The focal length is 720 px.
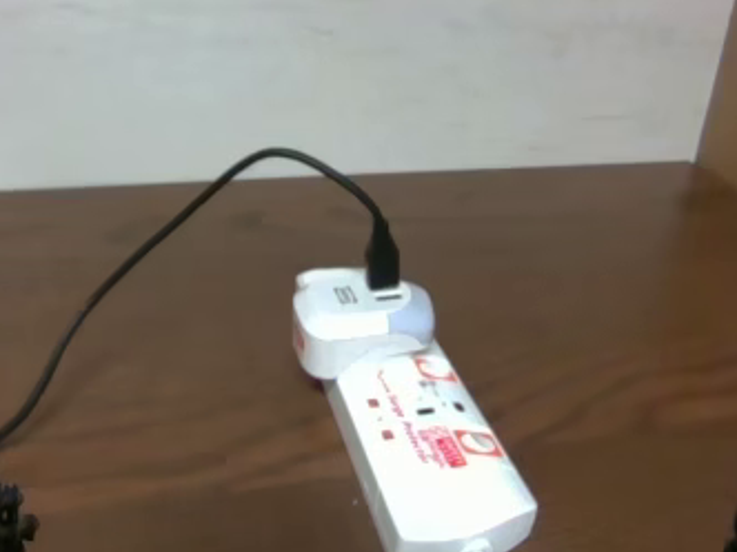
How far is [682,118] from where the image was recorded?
0.706m

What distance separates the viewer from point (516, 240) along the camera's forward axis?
543mm

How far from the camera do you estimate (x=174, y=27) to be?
53.9 centimetres

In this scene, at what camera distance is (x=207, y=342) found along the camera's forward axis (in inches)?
16.03

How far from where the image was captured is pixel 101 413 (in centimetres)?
35.3

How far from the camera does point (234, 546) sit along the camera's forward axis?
29.0 centimetres

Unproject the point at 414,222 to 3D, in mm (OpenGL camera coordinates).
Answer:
(35, 41, -560)

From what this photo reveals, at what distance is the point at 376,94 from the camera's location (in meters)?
0.608

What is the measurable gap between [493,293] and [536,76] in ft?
0.855

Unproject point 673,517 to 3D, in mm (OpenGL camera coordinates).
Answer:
(134, -107, -316)

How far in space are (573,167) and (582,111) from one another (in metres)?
0.052

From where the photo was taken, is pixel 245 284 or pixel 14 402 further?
pixel 245 284

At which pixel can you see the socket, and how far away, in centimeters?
[422, 455], 29.5 centimeters

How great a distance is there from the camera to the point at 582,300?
47.5 centimetres

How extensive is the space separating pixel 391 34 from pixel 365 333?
33.2 cm

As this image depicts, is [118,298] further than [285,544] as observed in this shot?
Yes

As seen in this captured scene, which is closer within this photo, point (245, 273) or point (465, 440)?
point (465, 440)

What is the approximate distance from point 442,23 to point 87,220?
0.323m
